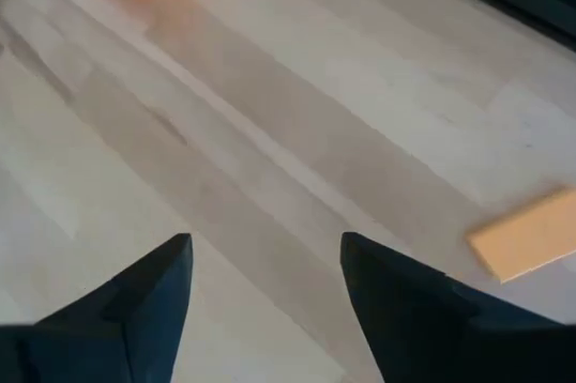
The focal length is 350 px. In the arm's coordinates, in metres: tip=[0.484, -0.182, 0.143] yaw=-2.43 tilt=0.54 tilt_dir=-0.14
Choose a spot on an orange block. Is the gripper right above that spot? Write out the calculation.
Orange block: at (533, 236)
Where the gripper would land: (330, 222)
Error right in the image ~ 0.120 m
Error up in the image ~ -0.007 m
Image right, in the arm's axes = (cos(yaw), sin(yaw)) = (cos(-2.43), sin(-2.43)) = (-0.757, -0.653)
Image up, in the arm's axes = (-sin(yaw), cos(yaw)) = (0.653, -0.757)
Move = error right * image right + error up * image up = 0.120 * (-0.757, -0.653) + (-0.007) * (0.653, -0.757) = (-0.095, -0.073) m
New position = tip + move = (0.484, -0.182) + (-0.095, -0.073) = (0.389, -0.255) m
Length of the move = sqrt((-0.095)**2 + (-0.073)**2) = 0.120 m
Lined up (within 0.02 m)? 0.120 >= 0.02, so no
